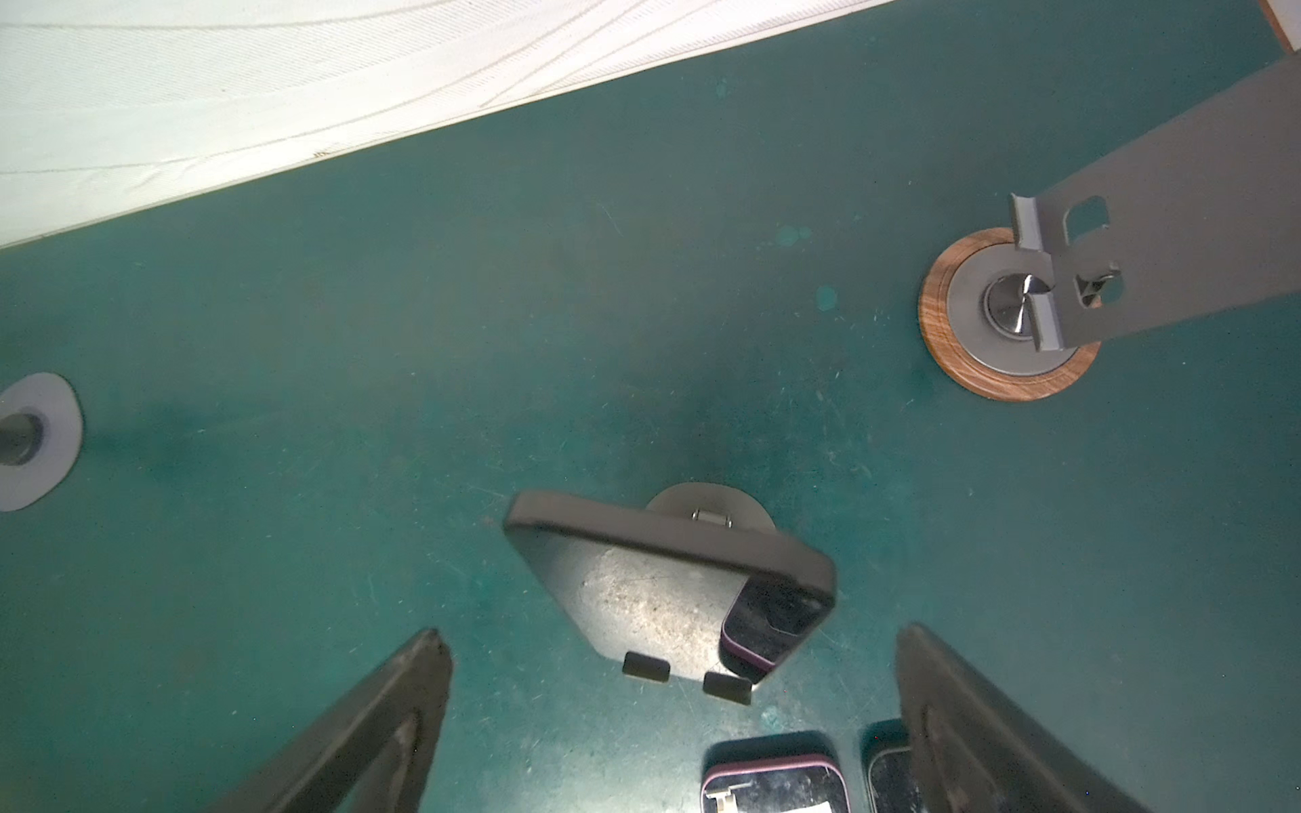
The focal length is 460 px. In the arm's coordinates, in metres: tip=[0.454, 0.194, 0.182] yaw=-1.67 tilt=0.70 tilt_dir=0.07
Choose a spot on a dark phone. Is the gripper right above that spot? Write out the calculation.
Dark phone: at (655, 597)
Spot straight below the gripper: (679, 622)
Error right in the image ≈ -0.005 m
Error up in the image ≈ 0.008 m
Image right, in the arm's axes = (cos(yaw), sin(yaw)) = (cos(-1.67), sin(-1.67)) = (-0.099, -0.995)
Image up, in the arm's axes = (-sin(yaw), cos(yaw)) = (0.995, -0.099)
Move = error right × image right + error up × image up = -0.005 × (-0.099, -0.995) + 0.008 × (0.995, -0.099) = (0.008, 0.004) m
Target = tip + move = (0.454, 0.194) + (0.008, 0.004) = (0.462, 0.198) m
Distance to move = √(0.008² + 0.004²) = 0.009 m
Lined up (within 0.02 m)? 0.009 < 0.02, so yes
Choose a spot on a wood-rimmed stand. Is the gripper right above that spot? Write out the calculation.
Wood-rimmed stand: at (1007, 316)
Spot straight below the gripper: (679, 622)
Error right in the image ≈ 0.165 m
Error up in the image ≈ 0.119 m
Image right, in the arm's axes = (cos(yaw), sin(yaw)) = (cos(-1.67), sin(-1.67)) = (-0.099, -0.995)
Image up, in the arm's axes = (-sin(yaw), cos(yaw)) = (0.995, -0.099)
Move = error right × image right + error up × image up = 0.165 × (-0.099, -0.995) + 0.119 × (0.995, -0.099) = (0.102, -0.176) m
Target = tip + move = (0.454, 0.194) + (0.102, -0.176) = (0.556, 0.018) m
Distance to move = √(0.102² + (-0.176)²) = 0.203 m
Lined up (within 0.02 m)? 0.203 ≥ 0.02, so no
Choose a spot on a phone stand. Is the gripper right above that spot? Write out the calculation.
Phone stand: at (709, 503)
Spot straight below the gripper: (679, 622)
Error right in the image ≈ 0.003 m
Error up in the image ≈ 0.029 m
Image right, in the arm's axes = (cos(yaw), sin(yaw)) = (cos(-1.67), sin(-1.67)) = (-0.099, -0.995)
Image up, in the arm's axes = (-sin(yaw), cos(yaw)) = (0.995, -0.099)
Move = error right × image right + error up × image up = 0.003 × (-0.099, -0.995) + 0.029 × (0.995, -0.099) = (0.029, -0.006) m
Target = tip + move = (0.454, 0.194) + (0.029, -0.006) = (0.483, 0.188) m
Distance to move = √(0.029² + (-0.006)²) = 0.030 m
Lined up (within 0.02 m)? 0.030 ≥ 0.02, so no
